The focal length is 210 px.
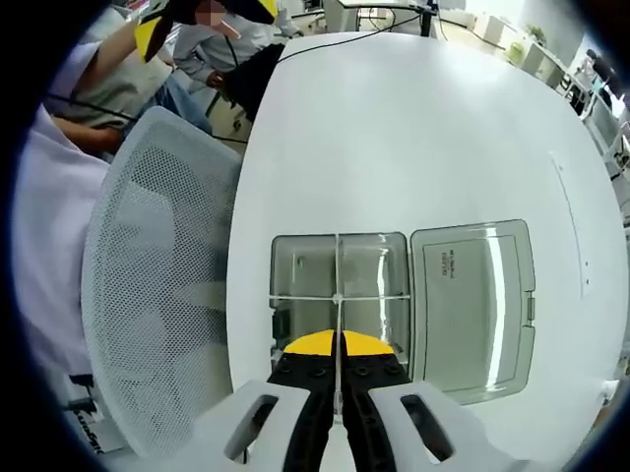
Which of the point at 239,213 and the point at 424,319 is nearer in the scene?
the point at 424,319

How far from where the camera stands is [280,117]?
277 mm

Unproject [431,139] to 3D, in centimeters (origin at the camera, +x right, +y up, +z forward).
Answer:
(13.9, 13.9, 23.8)

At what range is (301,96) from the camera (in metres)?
0.285

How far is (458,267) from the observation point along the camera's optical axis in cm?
14.8

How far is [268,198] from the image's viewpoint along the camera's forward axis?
0.788 feet

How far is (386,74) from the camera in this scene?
0.286 meters

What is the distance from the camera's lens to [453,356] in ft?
0.434

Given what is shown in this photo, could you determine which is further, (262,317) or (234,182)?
(234,182)

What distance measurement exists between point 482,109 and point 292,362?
0.453 meters

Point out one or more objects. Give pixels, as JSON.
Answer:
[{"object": "clear box fixture", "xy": [340, 295]}, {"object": "mesh chair", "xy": [157, 285]}, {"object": "thin clear divider", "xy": [338, 324]}]

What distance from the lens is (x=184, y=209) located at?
0.693 feet

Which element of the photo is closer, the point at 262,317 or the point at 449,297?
the point at 449,297

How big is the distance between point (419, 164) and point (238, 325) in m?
0.290

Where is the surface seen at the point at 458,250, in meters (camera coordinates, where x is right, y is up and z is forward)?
(0.108, -0.009, 0.152)

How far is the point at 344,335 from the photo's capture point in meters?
0.101

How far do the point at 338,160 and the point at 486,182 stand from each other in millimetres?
204

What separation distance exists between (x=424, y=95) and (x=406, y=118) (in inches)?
3.34
